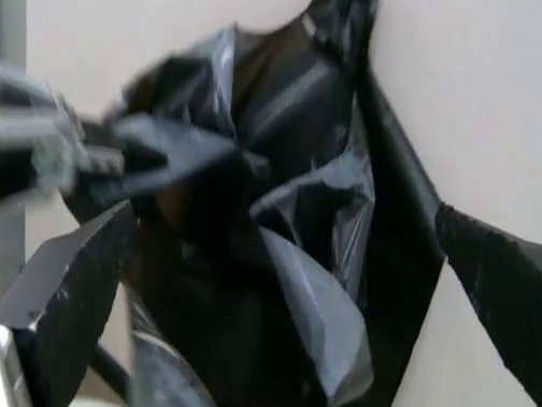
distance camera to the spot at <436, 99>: 35.7 cm
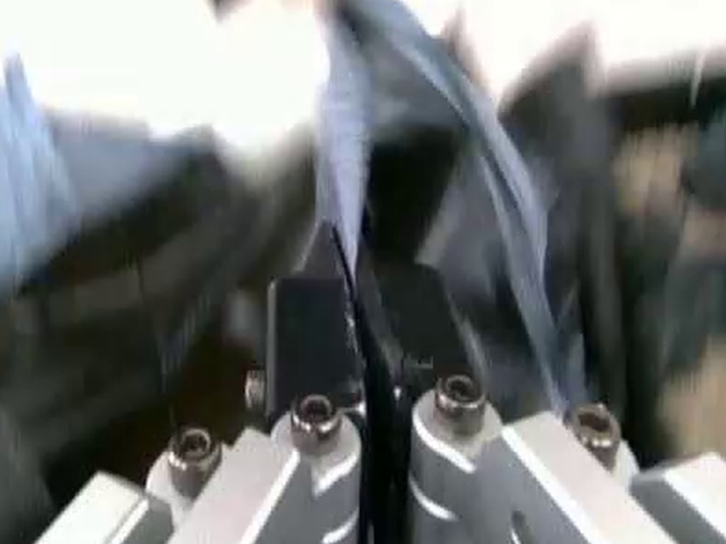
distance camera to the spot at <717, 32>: 45.9 cm
